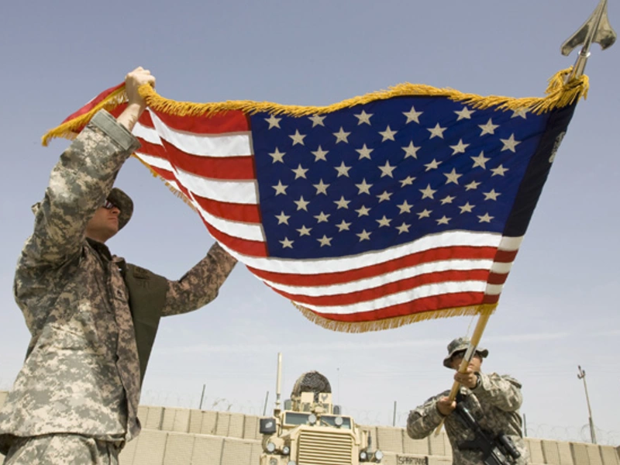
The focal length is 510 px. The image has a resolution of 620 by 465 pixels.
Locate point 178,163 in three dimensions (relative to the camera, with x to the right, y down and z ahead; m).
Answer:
(-0.84, -0.44, 3.27)

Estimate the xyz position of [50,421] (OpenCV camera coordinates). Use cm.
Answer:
(-88, 64, 174)

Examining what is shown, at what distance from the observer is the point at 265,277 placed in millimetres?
3392

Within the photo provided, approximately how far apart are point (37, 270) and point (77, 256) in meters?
0.15

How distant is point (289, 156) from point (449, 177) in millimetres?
967

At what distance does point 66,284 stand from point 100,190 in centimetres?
45

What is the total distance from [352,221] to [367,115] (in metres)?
0.69

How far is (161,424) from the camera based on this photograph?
15.3 m

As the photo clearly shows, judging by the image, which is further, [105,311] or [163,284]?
[163,284]

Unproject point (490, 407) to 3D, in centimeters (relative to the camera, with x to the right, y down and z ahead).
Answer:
(163, 157, 457)

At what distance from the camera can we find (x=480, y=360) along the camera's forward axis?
4642 millimetres

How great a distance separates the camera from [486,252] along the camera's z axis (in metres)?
3.15

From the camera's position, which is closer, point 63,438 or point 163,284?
point 63,438

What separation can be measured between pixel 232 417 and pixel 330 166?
1422 centimetres

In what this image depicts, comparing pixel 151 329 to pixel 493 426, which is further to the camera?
pixel 493 426

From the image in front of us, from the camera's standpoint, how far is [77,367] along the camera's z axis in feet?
6.17

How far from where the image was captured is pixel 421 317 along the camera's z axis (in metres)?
3.47

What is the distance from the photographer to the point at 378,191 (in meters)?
3.11

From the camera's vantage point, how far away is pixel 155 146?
3534 mm

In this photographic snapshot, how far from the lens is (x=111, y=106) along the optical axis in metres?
2.93

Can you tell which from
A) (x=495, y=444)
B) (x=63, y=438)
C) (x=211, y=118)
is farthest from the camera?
(x=495, y=444)

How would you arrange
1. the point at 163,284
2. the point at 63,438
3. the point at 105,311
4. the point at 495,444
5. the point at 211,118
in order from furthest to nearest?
1. the point at 495,444
2. the point at 211,118
3. the point at 163,284
4. the point at 105,311
5. the point at 63,438

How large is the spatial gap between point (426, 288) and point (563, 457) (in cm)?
1485
